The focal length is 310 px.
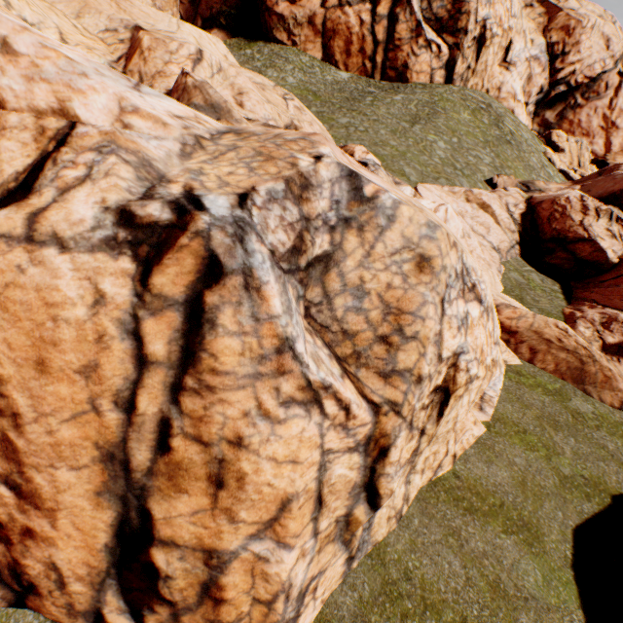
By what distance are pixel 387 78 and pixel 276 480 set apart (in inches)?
1761

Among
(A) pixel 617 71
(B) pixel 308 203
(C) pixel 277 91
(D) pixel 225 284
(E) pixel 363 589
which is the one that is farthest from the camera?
(A) pixel 617 71

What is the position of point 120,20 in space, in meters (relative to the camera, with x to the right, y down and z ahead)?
(-11.33, -17.21, 18.45)

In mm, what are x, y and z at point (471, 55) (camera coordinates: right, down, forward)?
(19599, -31274, 38125)

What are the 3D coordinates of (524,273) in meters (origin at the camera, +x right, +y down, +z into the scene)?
(13.29, -2.40, 19.47)

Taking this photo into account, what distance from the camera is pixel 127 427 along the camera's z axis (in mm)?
4922

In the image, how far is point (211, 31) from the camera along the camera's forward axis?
3741cm

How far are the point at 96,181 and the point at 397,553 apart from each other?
9852 millimetres

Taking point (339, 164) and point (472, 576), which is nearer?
point (339, 164)

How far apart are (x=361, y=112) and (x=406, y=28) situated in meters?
14.7

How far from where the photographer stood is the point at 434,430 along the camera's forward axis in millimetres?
7605

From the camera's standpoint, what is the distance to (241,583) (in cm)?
552

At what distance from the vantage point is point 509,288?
57.8ft

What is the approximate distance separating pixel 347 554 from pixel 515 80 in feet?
201

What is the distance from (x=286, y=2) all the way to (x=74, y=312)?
1784 inches

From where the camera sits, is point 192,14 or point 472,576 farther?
point 192,14

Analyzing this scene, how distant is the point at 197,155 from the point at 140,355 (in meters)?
3.92

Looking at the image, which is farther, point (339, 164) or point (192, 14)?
point (192, 14)

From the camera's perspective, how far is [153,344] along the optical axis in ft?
16.1

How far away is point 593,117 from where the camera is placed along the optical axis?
5112 cm

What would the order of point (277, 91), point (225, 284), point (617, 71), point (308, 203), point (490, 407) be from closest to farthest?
point (225, 284) → point (308, 203) → point (490, 407) → point (277, 91) → point (617, 71)

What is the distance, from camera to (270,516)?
5414mm

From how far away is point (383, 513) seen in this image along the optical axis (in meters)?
7.42
